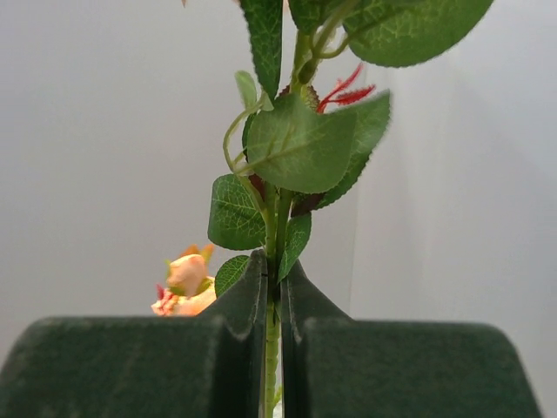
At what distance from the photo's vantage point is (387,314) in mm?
682

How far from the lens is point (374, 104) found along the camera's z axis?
0.110m

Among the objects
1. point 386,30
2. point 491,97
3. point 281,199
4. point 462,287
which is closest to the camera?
point 386,30

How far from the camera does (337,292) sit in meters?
0.802

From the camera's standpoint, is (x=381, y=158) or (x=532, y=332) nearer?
(x=532, y=332)

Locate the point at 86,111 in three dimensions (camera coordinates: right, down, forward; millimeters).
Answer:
(-333, -176, 586)

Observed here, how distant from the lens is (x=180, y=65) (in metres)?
0.602

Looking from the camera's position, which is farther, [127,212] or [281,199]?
[127,212]

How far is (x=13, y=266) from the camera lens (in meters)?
0.619

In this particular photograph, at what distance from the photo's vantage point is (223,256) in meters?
0.711

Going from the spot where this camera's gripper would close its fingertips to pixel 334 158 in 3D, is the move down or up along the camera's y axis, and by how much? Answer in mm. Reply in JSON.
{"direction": "up", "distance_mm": 34}

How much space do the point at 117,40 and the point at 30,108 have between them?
0.184 m

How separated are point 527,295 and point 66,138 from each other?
2.367 ft

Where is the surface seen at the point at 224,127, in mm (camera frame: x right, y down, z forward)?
(-102, -162, 650)

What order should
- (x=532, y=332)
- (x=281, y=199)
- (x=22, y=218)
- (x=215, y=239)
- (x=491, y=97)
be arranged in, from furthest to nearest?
(x=22, y=218) > (x=491, y=97) > (x=532, y=332) > (x=215, y=239) > (x=281, y=199)

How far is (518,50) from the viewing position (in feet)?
1.262

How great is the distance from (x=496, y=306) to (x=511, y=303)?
24 mm

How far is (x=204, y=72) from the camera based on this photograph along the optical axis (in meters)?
0.615

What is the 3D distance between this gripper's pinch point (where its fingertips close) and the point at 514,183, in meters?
0.376

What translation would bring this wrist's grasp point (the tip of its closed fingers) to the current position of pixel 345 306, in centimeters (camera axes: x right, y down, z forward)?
(16.3, 20.4, 67.1)

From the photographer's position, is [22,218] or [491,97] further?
[22,218]

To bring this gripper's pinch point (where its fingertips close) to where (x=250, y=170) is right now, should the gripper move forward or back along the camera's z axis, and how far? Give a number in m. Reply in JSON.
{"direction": "back", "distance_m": 0.044}

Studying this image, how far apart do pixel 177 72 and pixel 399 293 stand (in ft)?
1.878

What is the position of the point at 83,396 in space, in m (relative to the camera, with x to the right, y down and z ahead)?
(-0.017, 0.016, 0.029)

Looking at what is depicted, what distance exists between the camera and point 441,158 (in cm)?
51.2

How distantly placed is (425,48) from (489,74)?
16.36 inches

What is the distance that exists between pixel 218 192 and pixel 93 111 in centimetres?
56.9
